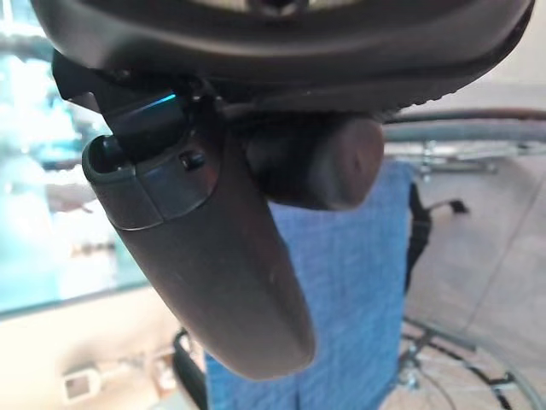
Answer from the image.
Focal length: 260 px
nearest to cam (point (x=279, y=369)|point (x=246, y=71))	point (x=246, y=71)
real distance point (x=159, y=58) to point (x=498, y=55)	65 millimeters
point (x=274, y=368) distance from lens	75 millimeters
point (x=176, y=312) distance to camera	62 millimeters
